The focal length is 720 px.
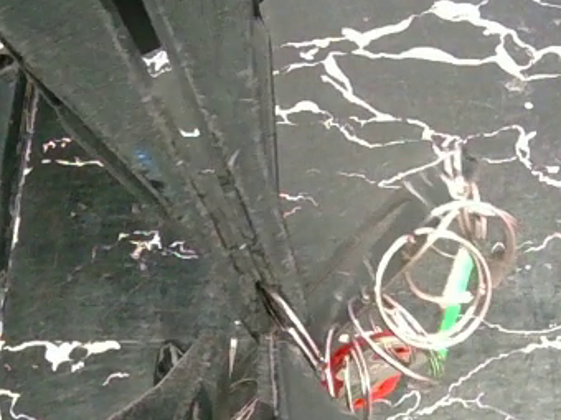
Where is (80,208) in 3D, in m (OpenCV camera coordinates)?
(-0.079, 0.000, 0.282)

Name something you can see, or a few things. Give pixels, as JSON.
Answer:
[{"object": "red tag", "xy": [377, 366]}, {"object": "keyring", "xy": [428, 279]}]

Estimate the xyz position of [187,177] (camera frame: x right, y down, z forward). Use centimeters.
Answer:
(-1.7, -0.6, 13.0)

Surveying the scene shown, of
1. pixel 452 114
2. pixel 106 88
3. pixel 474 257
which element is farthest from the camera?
pixel 452 114

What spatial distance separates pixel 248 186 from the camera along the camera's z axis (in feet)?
0.433

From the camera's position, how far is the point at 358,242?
27.2 cm

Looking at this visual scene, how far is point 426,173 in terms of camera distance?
286mm

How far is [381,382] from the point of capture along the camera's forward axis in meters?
0.245

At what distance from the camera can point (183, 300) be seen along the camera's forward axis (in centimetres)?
26.2

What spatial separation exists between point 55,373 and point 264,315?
0.438ft

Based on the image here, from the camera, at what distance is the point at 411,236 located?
271 mm

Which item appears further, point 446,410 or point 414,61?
point 414,61

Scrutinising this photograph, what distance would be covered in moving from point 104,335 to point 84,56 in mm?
158

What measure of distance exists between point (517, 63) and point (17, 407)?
0.244 meters

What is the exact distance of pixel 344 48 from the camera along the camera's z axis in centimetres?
31.9

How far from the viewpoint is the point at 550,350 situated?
0.250 m

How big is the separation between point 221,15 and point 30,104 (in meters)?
0.212

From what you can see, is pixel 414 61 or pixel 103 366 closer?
pixel 103 366
